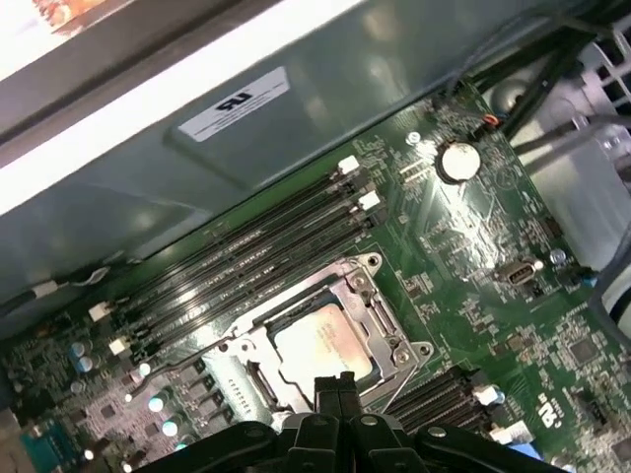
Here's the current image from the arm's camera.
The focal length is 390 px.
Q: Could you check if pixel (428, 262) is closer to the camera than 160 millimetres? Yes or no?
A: no
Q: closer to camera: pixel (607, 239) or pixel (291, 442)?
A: pixel (291, 442)
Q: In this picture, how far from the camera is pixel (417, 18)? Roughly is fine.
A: about 113 millimetres
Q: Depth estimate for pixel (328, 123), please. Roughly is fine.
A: about 166 millimetres
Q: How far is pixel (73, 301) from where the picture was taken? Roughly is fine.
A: about 215 millimetres
